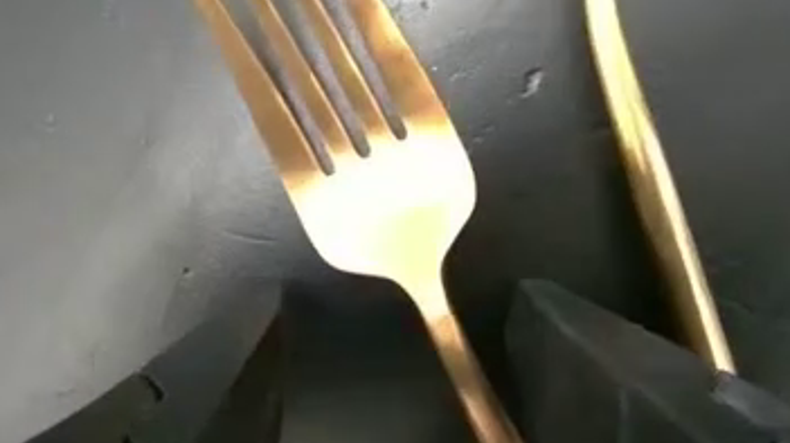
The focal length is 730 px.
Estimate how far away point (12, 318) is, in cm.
11.7
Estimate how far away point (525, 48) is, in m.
0.10
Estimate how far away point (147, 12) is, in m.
0.11
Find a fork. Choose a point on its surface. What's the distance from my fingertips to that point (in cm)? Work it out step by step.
Where the fingertips would meet: at (403, 314), depth ~ 11.0 cm
Fork: at (381, 199), depth ~ 10.3 cm
Ahead = object depth - fingertip depth = 10.3 - 11.0 = -0.7 cm
Right of the fingertips ~ -0.4 cm
Down from the fingertips ~ -1.7 cm
Straight-line distance = sqrt(ahead**2 + right**2 + down**2) = sqrt((-0.7)**2 + (-0.4)**2 + (-1.7)**2) = 1.9 cm
